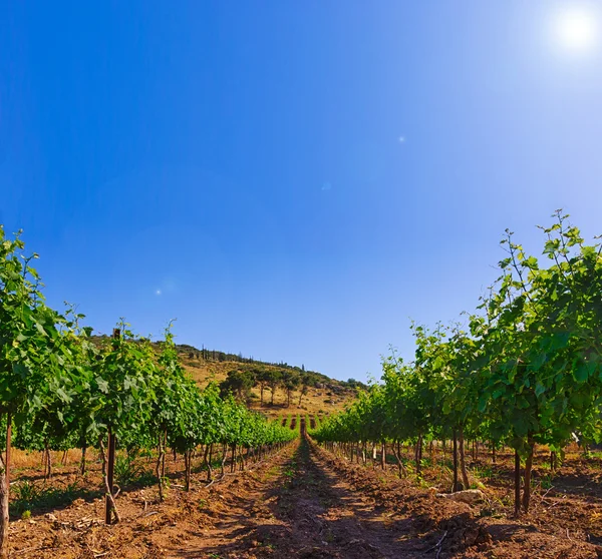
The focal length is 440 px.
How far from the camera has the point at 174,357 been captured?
11.4 metres

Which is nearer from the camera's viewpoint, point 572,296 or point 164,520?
point 572,296

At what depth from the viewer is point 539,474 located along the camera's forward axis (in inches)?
854

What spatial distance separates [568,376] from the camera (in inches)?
160

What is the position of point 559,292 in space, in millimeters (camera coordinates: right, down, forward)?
(2508, 122, 4230)

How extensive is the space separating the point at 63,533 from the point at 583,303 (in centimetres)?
940

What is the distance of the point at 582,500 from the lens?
13.9 meters

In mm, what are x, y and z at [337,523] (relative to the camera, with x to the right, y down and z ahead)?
(882, 5881, 10492)

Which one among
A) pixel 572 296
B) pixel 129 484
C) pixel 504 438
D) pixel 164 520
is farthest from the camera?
pixel 129 484

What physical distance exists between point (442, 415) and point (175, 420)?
23.8 ft

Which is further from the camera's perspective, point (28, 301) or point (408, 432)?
point (408, 432)

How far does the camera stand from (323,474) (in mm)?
25188

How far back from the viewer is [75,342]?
21.4 ft

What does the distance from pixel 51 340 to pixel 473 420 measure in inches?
272

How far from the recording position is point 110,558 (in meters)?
6.30

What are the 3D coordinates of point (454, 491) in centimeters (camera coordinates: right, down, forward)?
(442, 613, 1259)

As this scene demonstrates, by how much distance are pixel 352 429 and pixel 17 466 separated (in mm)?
20887

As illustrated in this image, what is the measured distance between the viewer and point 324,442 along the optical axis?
201 ft

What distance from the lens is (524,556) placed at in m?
5.99

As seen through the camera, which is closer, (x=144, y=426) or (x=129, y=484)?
(x=144, y=426)

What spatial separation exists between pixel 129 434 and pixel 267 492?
568 cm

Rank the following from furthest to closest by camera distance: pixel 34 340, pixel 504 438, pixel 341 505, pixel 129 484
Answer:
pixel 129 484 > pixel 341 505 > pixel 504 438 > pixel 34 340

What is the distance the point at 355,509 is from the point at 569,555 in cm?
777
